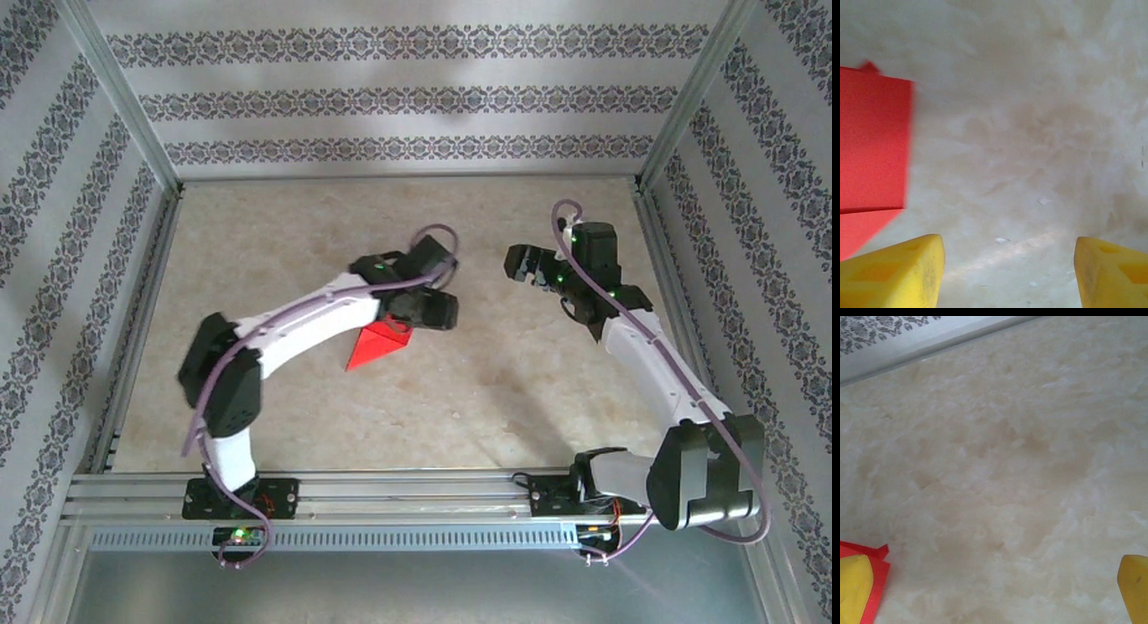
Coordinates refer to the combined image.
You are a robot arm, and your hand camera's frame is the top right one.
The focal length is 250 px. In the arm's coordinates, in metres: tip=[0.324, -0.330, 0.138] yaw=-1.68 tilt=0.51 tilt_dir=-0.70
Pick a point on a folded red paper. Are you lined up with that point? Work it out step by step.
Folded red paper: pixel (856, 144)
Going straight down, the gripper lands at: (964, 192)
Gap right in the picture ≈ -0.081 m
Gap up in the picture ≈ 0.039 m
Picture right, in the arm's axes = (cos(yaw), sin(yaw)) = (cos(-1.68), sin(-1.68)) = (-0.109, -0.994)
Picture up, in the arm's axes = (-sin(yaw), cos(yaw)) = (0.994, -0.109)
Move = gap right × picture right + gap up × picture up = -0.081 × (-0.109, -0.994) + 0.039 × (0.994, -0.109) = (0.048, 0.076) m
Goal = tip + move = (0.324, -0.330) + (0.048, 0.076) = (0.372, -0.254) m
Length of the move = √(0.048² + 0.076²) = 0.090 m
Lined up (within 0.02 m)? 0.090 ≥ 0.02, so no
